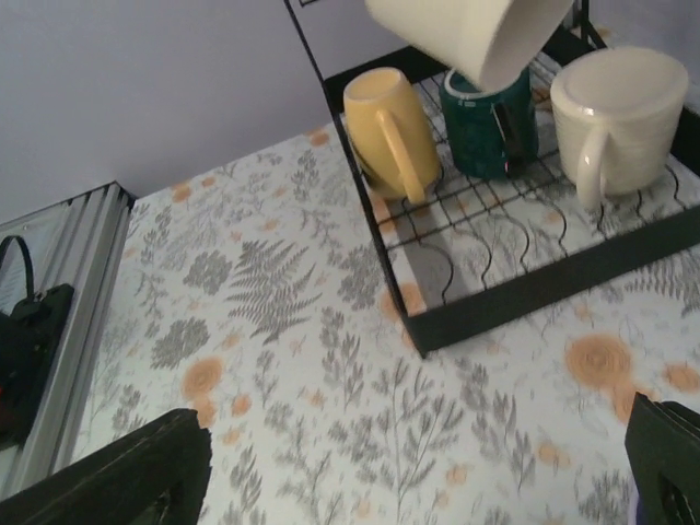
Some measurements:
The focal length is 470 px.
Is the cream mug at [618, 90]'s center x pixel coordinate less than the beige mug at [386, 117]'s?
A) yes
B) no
B
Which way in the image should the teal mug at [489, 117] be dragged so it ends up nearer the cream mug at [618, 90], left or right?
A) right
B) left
A
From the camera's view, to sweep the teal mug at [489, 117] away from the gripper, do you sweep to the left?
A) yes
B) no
B
